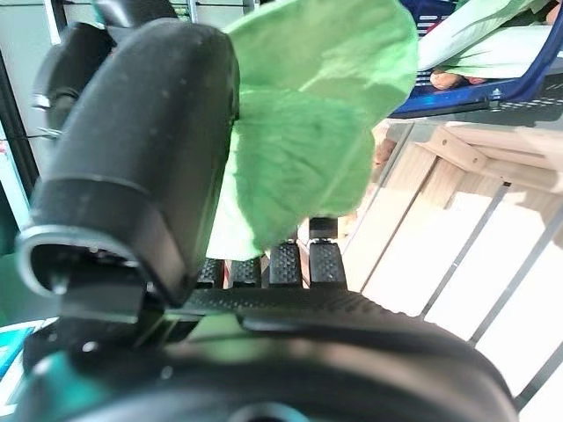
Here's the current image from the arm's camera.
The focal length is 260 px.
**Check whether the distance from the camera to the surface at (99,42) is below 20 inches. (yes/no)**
Yes.

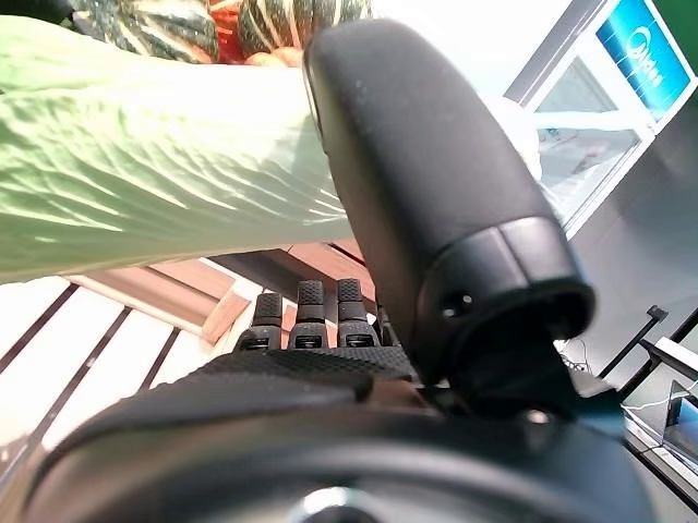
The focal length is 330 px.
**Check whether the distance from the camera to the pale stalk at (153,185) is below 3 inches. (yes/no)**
No.

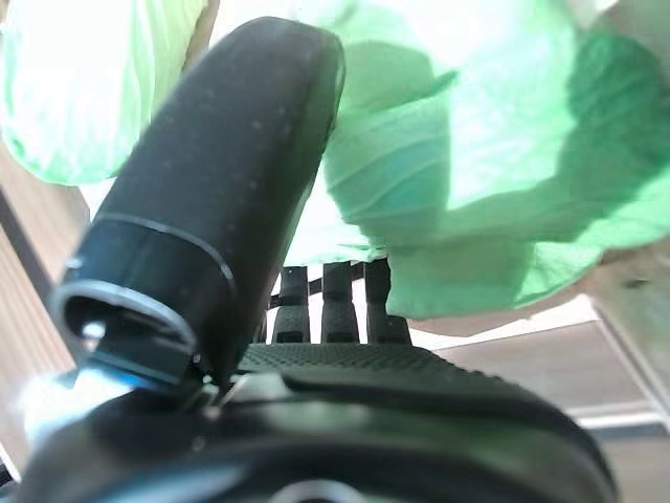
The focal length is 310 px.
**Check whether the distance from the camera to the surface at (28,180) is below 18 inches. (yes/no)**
Yes.

